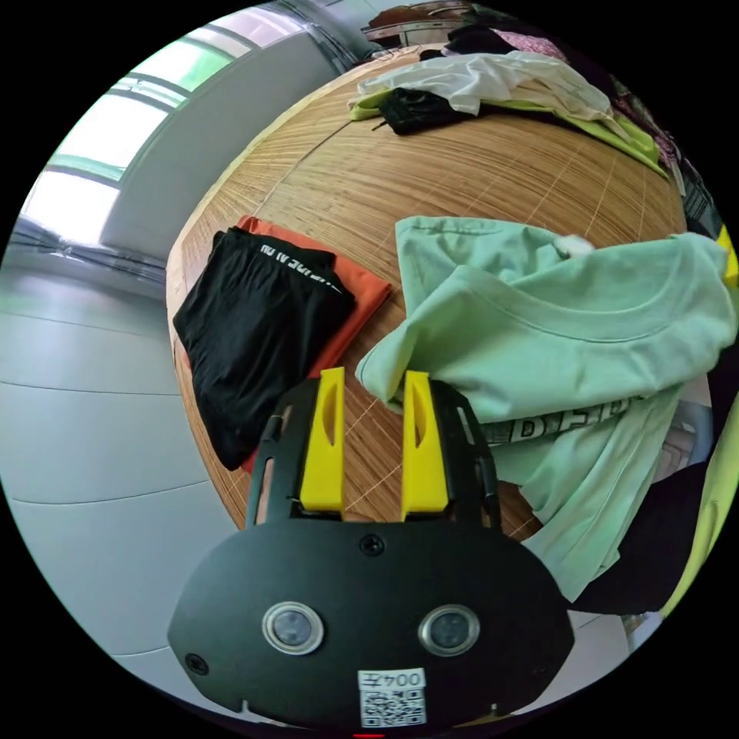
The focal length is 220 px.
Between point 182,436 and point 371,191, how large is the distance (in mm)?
1336

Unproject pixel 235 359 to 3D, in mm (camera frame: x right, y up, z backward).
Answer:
(-192, 25, -274)

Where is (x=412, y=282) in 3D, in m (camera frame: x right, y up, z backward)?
(0.045, 0.102, -0.218)

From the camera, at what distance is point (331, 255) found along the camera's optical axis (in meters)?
0.278

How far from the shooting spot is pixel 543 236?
0.171 m

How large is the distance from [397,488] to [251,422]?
0.207 metres

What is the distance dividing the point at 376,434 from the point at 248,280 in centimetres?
30.0

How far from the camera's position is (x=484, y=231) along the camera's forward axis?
0.202 m

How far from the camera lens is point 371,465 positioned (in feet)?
0.809

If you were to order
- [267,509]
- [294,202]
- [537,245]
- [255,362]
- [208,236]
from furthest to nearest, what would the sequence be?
[208,236] → [294,202] → [255,362] → [537,245] → [267,509]

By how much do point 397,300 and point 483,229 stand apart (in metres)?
0.139

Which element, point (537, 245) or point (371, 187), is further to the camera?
point (371, 187)

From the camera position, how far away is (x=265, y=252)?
0.894 ft

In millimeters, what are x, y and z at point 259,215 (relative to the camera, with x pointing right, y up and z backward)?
(-279, 402, -408)

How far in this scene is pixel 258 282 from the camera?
11.00 inches

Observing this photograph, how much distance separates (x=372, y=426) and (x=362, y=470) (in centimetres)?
5.8

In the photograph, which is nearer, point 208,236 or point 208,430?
point 208,430

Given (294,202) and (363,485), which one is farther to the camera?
(294,202)

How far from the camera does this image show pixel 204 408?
286 mm

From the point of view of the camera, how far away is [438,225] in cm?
21.8

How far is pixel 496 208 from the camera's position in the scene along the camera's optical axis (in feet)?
0.670

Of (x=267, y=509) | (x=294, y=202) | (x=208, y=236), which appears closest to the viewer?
(x=267, y=509)

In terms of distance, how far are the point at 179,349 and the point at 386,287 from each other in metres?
0.592
